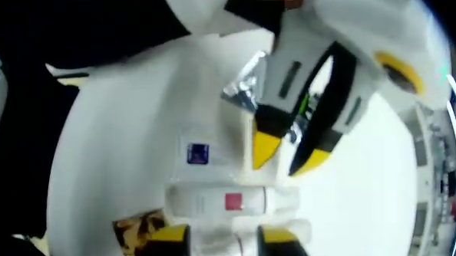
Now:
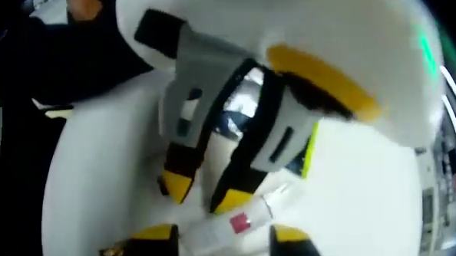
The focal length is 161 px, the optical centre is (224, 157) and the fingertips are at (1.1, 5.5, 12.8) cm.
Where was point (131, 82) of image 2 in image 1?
[155, 52]
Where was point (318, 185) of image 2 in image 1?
[319, 182]
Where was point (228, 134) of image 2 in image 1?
[250, 108]
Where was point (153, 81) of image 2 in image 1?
[181, 52]
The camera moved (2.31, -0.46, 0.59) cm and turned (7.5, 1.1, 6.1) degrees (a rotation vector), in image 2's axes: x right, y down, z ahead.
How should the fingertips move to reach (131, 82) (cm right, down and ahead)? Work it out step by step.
In image 1: (155, 52)
Lens distortion: too large to triangulate
Depth by eye ≈ 19.4 cm
Right of the camera ≈ -14.0 cm
Down from the camera ≈ -11.3 cm
Offset = (right, down, depth) - fingertips = (-14.0, -11.3, 19.4) - (1.1, 5.5, 12.8) = (-15.1, -16.8, 6.6) cm
If I closed now, would that point be between the fingertips? no
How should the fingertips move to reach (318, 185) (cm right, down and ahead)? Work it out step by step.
In image 1: (319, 182)
Lens distortion: too large to triangulate
Depth by eye ≈ 18.1 cm
Right of the camera ≈ 12.2 cm
Down from the camera ≈ 3.6 cm
Offset = (right, down, depth) - fingertips = (12.2, 3.6, 18.1) - (1.1, 5.5, 12.8) = (11.1, -1.9, 5.3) cm
If I closed now, would that point be between the fingertips? no
